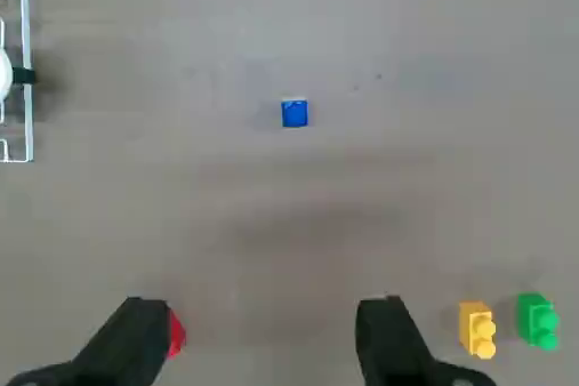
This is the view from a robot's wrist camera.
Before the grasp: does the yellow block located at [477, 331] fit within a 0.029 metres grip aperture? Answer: nope
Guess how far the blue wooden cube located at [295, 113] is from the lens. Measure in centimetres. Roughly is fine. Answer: That's 53 centimetres.
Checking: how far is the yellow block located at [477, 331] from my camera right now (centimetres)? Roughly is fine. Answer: Estimated at 60 centimetres.
